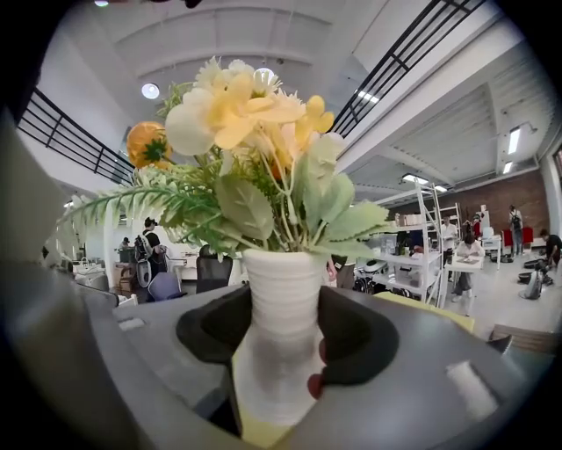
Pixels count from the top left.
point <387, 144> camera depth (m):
1.50
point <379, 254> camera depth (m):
1.89
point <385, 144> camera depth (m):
1.51
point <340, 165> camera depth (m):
2.45
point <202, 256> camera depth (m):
1.44
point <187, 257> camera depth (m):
2.89
